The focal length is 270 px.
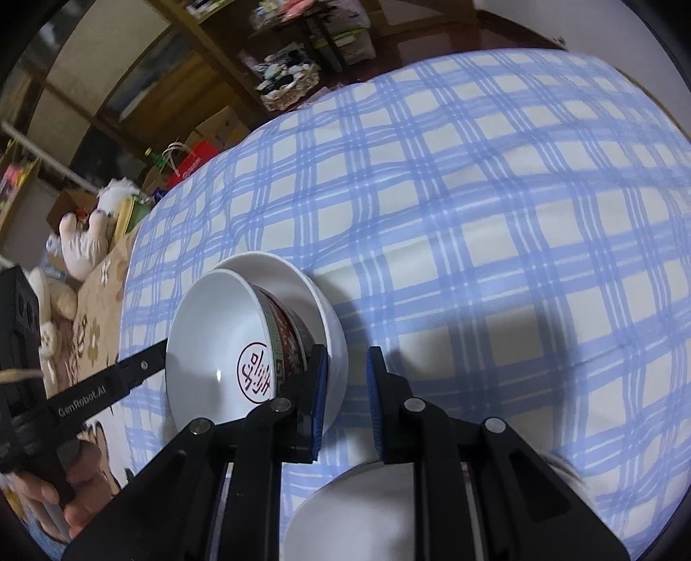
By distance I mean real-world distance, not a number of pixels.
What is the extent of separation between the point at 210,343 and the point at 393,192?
0.556ft

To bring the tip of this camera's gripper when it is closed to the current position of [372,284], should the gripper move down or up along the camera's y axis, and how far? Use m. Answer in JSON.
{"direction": "up", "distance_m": 0.038}

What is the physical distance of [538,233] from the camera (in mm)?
126

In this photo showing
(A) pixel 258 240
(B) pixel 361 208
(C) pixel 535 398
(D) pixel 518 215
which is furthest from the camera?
(A) pixel 258 240

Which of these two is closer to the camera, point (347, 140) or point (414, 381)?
point (414, 381)

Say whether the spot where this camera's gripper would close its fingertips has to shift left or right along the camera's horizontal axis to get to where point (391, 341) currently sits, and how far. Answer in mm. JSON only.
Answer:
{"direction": "right", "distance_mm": 25}

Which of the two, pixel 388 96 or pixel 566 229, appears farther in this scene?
pixel 388 96

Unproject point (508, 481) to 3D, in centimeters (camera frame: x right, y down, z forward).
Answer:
(3.7, 4.4, 4.0)

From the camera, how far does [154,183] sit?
836 mm

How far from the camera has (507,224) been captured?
0.446 ft

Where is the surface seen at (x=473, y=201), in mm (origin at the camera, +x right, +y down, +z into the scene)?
(81, -54, 148)

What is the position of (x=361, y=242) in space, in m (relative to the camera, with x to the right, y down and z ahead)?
(0.011, -0.029, 0.170)

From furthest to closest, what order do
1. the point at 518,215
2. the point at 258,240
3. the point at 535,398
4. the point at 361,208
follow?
1. the point at 258,240
2. the point at 361,208
3. the point at 518,215
4. the point at 535,398

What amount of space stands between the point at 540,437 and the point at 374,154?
0.237 metres

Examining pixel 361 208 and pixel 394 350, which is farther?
pixel 361 208

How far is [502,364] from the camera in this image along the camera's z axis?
11.7 cm

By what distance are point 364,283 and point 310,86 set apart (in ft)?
3.731

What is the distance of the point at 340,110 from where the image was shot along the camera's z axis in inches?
9.69

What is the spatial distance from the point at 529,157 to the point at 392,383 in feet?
0.613

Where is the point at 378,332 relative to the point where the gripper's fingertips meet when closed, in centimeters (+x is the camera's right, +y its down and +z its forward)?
(1.9, -1.0, 2.1)

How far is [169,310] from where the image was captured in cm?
27.1

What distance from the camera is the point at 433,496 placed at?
4.0cm

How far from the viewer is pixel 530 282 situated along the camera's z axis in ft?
0.401

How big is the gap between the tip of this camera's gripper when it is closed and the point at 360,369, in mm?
28

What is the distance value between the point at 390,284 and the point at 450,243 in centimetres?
4.4

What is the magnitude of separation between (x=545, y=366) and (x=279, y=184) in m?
0.257

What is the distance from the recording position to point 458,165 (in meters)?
0.174
